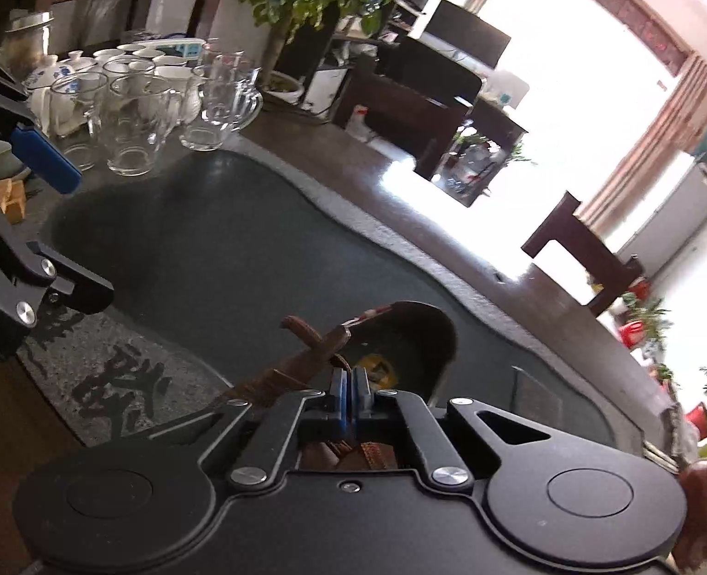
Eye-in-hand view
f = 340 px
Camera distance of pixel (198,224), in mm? 313 millimetres
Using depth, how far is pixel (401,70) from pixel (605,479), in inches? 66.6 inches
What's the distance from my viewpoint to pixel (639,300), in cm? 246.4 centimetres
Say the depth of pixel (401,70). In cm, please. 136.1 centimetres
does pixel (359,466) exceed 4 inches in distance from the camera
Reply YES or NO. YES
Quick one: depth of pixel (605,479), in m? 0.044 metres
